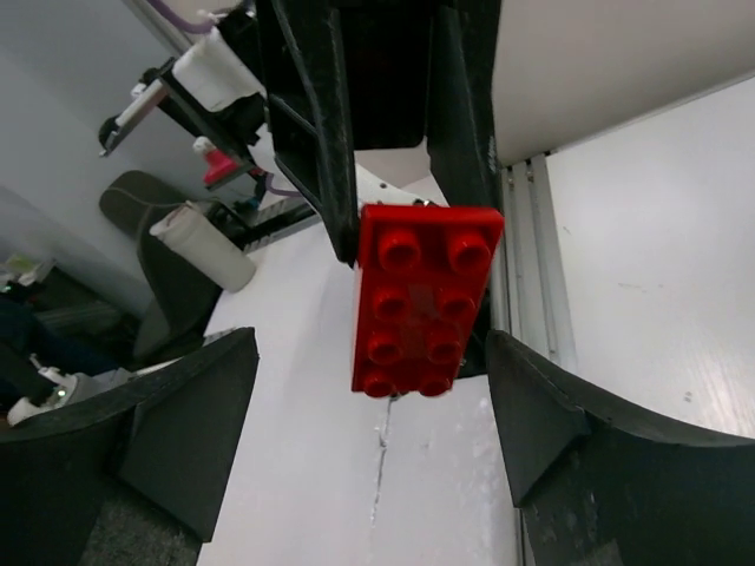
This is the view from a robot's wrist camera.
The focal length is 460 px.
<question>From the tips of the fingers, how far is it to the red lego seen at x=426, y=256?</question>
<answer>0.051 m</answer>
